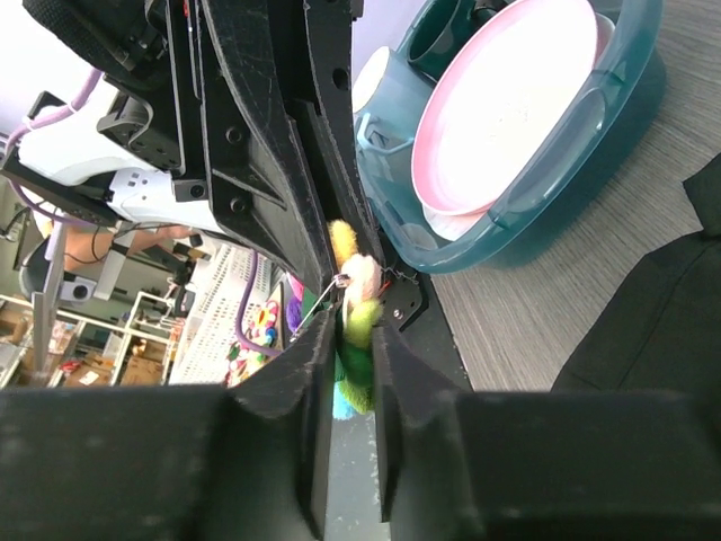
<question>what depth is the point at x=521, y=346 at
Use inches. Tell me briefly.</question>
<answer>It's 13.1 inches away.</answer>
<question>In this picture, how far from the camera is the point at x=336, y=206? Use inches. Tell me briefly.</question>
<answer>Its depth is about 6.2 inches.</answer>
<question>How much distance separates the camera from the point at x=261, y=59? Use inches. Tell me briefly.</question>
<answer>It's about 6.2 inches away.</answer>
